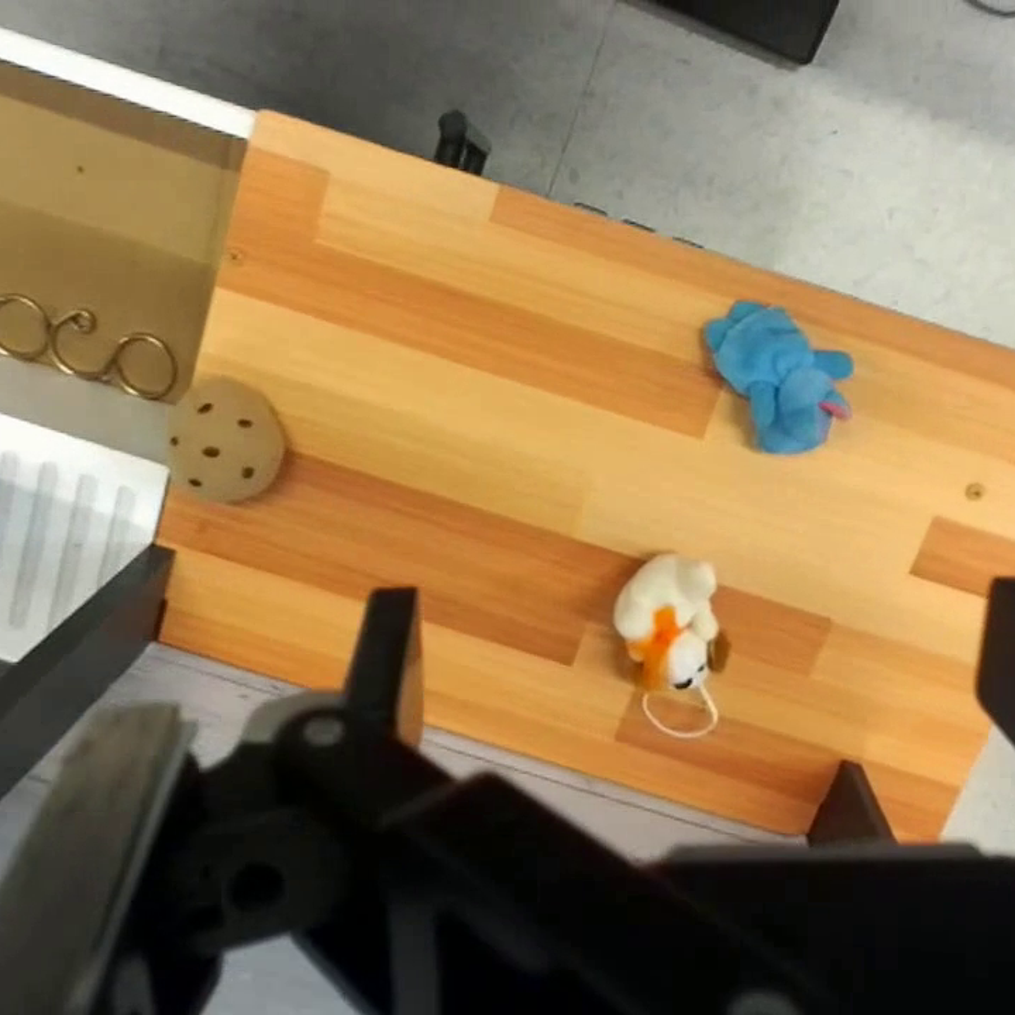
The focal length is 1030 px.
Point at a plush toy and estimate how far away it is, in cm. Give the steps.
Location: (778, 371)
Edge pixels: (750, 302), (824, 439)
Apparent size = sqrt((824 - 750)^2 + (439 - 302)^2) = 156 px
Real size ≈ 6.7 cm
Depth = focal length * real size / apparent size = 1030 * 6.7 / 156 = 44.2 cm
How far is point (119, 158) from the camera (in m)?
0.54
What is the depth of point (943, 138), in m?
0.95
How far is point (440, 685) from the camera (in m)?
0.50
